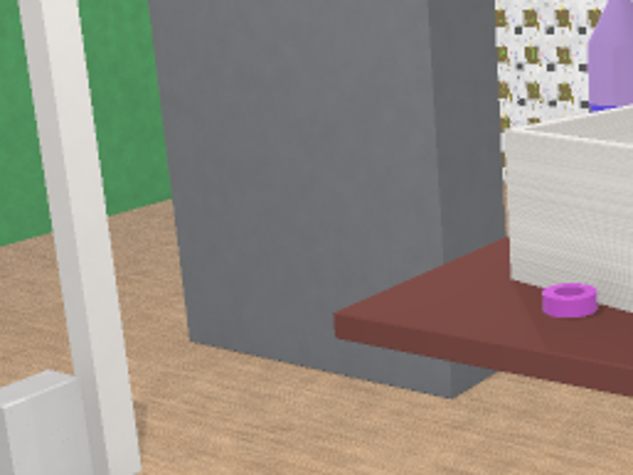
Which one's further back, the point at x=533, y=190 or the point at x=459, y=227? Tell me briefly. -> The point at x=459, y=227 lies farther out.
Give me the depth of the point at x=476, y=235. Tell me briefly. -> Somewhere near 8.7 ft.
I'd like the distance from the camera to the point at x=513, y=237. Tell me briefly. -> Roughly 4.1 ft.
Depth ordering question: the point at x=580, y=207 in front of the point at x=486, y=153 relative to the camera? -> Yes.
